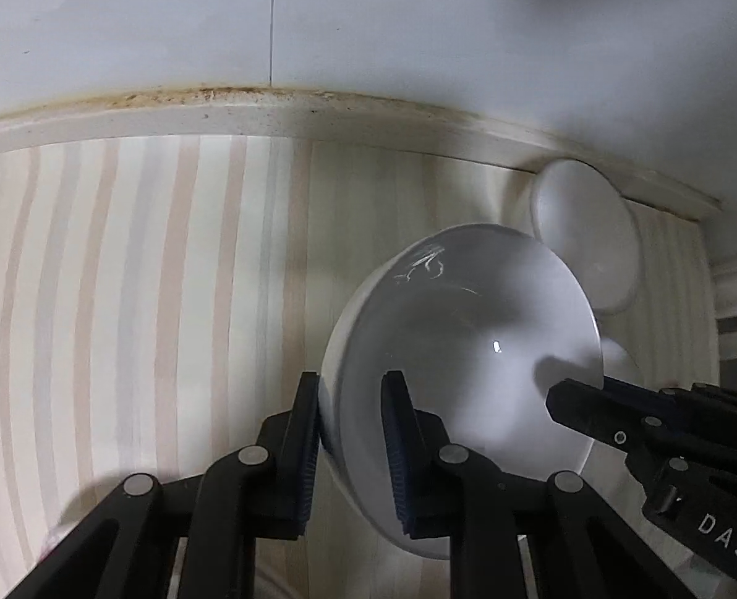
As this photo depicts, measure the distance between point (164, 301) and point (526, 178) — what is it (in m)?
0.341

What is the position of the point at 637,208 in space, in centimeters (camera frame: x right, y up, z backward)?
(33.9, 10.9, -38.0)

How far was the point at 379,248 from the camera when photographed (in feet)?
0.962

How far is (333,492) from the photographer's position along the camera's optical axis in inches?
10.01

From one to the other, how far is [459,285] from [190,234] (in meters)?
0.204

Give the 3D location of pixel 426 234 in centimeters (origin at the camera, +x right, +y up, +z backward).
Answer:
(4.7, 5.3, -30.5)

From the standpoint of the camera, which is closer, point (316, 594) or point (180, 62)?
point (180, 62)

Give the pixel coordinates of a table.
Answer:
(98,296)

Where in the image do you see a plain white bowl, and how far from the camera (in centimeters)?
[470, 358], 17.0 centimeters

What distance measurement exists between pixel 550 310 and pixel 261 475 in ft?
0.450

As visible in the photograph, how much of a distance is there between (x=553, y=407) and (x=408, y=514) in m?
0.110

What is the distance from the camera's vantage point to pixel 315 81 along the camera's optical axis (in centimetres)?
24.3

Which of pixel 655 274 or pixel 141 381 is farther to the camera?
pixel 655 274

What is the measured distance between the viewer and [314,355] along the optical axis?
269 mm

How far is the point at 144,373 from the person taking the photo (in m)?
0.239

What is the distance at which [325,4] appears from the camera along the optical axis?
6.66 inches

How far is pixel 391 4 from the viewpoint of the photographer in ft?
0.560

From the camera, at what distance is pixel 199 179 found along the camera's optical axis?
26.8cm

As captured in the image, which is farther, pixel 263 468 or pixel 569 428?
pixel 569 428
